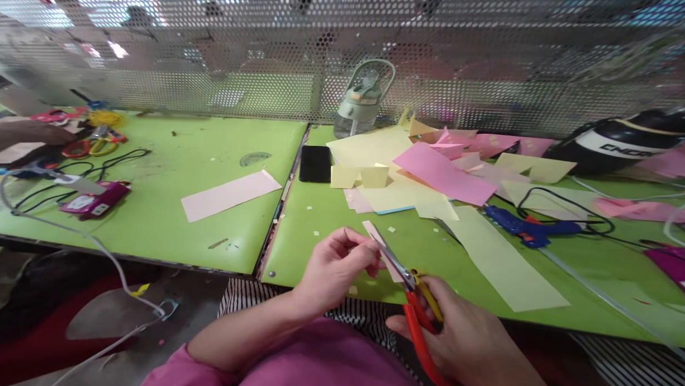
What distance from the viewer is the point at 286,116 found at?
1.891ft

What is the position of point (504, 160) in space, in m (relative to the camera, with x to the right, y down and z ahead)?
(0.377, -0.105, 0.536)

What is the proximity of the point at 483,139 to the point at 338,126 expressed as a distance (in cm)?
38.4

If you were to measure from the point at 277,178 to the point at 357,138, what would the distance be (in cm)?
27.1

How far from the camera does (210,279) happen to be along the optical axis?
2.781 ft

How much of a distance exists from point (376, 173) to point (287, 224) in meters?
0.236

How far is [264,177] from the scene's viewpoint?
364mm

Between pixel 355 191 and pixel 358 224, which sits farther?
pixel 355 191

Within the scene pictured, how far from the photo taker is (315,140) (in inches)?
20.49

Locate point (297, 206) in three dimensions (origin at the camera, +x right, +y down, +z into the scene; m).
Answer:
(-0.091, 0.036, 0.351)

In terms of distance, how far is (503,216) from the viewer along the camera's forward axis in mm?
421

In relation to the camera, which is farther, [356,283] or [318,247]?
[356,283]

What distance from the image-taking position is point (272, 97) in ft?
2.213

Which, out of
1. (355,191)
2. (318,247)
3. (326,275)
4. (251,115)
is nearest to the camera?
(326,275)

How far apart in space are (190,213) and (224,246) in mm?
120

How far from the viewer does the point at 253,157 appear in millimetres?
421

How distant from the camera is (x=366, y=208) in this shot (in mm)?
376

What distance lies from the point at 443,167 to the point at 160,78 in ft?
4.323

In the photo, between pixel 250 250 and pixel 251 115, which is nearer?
pixel 250 250

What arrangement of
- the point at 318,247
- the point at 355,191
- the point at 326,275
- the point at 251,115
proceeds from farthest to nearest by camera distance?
the point at 251,115
the point at 355,191
the point at 318,247
the point at 326,275

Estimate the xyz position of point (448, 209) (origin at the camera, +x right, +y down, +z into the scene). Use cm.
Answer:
(20.0, 4.2, 41.2)

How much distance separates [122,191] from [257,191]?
31.1cm

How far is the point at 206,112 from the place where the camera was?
534 mm
